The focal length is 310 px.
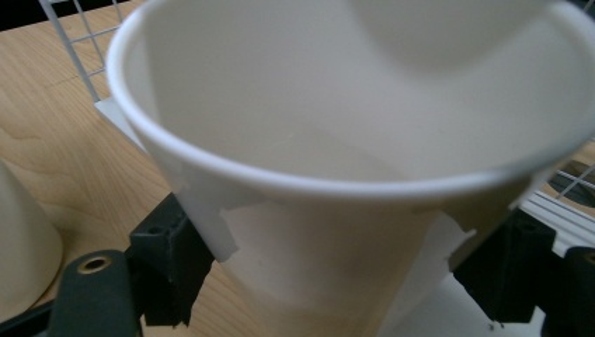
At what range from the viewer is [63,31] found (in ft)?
0.694

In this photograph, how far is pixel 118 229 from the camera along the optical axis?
183 mm

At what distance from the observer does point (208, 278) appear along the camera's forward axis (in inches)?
6.50

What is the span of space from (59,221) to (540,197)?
30.2 centimetres

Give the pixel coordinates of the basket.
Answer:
[77, 42]

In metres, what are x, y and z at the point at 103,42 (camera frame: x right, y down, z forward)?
(-0.218, -0.141, 0.340)

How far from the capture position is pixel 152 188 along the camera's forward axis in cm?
20.5

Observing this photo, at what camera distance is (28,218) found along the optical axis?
144 mm

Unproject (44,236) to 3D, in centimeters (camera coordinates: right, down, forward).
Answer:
(-12.9, 3.5, 15.4)

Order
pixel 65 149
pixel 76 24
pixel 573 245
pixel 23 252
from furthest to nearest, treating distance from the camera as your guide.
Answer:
pixel 76 24 > pixel 65 149 > pixel 573 245 > pixel 23 252

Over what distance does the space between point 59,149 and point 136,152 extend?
0.058m

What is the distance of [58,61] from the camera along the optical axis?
0.311 metres

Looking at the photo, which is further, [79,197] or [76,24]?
[76,24]

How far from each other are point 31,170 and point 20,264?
0.104 m

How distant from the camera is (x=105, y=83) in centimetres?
28.6

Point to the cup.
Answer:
(337,162)

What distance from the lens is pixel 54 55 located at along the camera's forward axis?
31.8cm

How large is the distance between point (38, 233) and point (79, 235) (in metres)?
0.030

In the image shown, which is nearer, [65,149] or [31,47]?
[65,149]
